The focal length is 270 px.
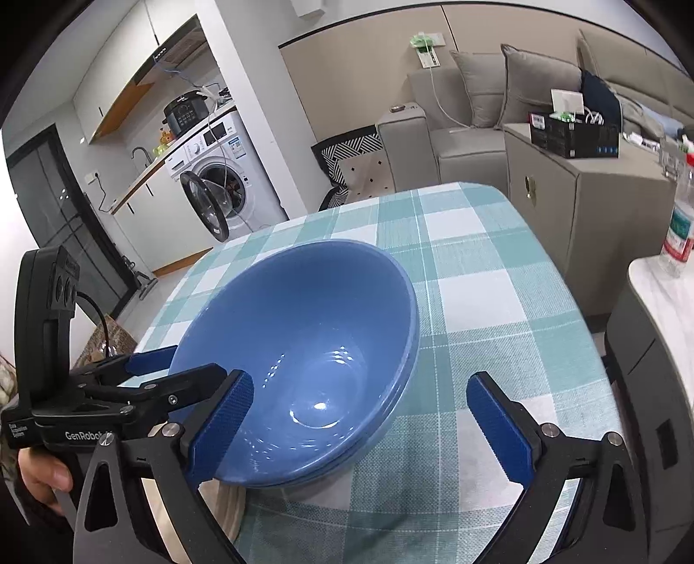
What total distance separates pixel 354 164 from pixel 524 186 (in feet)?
4.387

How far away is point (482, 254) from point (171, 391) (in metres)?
0.312

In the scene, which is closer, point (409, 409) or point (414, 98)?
point (409, 409)

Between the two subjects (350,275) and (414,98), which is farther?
(414,98)

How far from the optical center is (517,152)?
21.05 inches

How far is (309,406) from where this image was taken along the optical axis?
0.188 m

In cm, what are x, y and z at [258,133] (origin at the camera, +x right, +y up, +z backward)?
(-50.4, 83.5, -107.0)

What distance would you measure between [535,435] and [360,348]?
147 mm

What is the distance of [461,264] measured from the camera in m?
0.282

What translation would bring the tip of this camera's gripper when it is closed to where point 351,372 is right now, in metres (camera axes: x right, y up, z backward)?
(-0.007, -0.019, -0.068)

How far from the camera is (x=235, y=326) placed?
20.0 centimetres

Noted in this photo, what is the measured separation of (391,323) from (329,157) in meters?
1.758

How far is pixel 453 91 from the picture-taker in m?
1.056

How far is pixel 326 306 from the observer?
8.21 inches

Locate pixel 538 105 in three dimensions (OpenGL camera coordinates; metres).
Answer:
(0.774, 0.841, -0.711)

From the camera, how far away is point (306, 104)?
1.370m

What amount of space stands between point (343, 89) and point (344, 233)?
4.850 ft

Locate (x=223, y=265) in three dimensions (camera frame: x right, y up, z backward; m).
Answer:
(-0.283, 0.073, -0.499)

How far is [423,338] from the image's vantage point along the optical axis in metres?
0.230

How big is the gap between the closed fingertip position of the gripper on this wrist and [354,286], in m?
0.076

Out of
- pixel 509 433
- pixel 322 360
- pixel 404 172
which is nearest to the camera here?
pixel 509 433

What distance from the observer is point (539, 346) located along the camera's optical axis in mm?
182

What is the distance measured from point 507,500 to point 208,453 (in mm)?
170

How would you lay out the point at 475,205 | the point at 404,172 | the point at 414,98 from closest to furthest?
the point at 475,205 < the point at 404,172 < the point at 414,98

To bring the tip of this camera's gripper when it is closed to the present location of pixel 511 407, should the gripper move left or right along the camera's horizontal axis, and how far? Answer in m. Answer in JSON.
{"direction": "right", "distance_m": 0.053}

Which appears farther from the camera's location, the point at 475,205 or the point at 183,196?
the point at 183,196

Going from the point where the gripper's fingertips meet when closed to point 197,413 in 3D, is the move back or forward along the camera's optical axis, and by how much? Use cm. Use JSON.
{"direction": "back", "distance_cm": 5.5}
